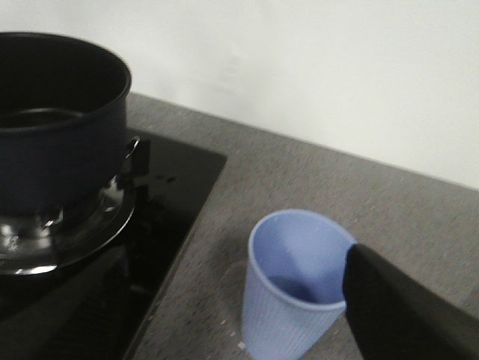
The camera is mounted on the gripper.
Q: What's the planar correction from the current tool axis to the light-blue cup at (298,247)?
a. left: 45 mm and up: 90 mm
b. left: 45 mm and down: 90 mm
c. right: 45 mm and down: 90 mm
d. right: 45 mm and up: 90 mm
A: c
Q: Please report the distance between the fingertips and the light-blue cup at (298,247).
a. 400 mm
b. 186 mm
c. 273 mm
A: b
